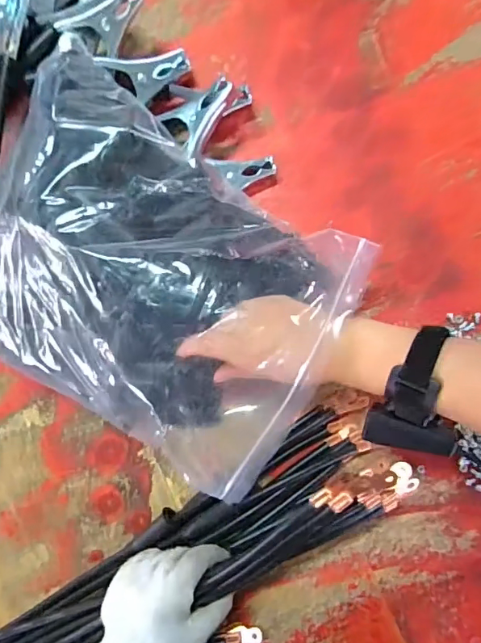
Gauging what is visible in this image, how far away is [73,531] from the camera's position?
49.1 centimetres

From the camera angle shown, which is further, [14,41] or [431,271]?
[431,271]

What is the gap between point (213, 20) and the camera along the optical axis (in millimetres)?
518

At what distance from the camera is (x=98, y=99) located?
1.334 ft

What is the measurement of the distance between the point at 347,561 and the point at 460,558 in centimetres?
12.0

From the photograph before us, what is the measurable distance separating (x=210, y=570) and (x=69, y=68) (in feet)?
1.443

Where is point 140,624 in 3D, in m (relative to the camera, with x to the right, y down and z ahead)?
(-0.085, 0.258, 0.378)

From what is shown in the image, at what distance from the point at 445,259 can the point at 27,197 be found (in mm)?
399

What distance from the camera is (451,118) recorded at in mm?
507

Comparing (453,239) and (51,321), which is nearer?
(51,321)

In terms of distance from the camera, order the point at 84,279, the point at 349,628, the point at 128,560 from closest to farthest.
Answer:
the point at 84,279 → the point at 128,560 → the point at 349,628

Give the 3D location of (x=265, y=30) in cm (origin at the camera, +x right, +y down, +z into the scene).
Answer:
(2.6, -29.6, 51.7)

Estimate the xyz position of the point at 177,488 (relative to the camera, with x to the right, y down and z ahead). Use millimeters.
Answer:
(-67, 179, 488)

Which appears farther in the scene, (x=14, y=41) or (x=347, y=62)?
(x=347, y=62)

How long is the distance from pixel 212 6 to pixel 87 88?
0.198 meters

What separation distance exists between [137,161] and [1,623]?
1.636 ft

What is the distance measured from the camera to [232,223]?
16.65 inches

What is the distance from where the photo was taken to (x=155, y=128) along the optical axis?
0.421 m

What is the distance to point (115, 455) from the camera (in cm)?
49.6

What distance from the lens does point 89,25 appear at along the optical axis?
0.452m

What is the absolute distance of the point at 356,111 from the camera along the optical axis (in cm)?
51.1

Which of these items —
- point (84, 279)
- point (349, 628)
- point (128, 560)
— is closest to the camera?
point (84, 279)

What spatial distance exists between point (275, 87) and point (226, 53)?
61mm
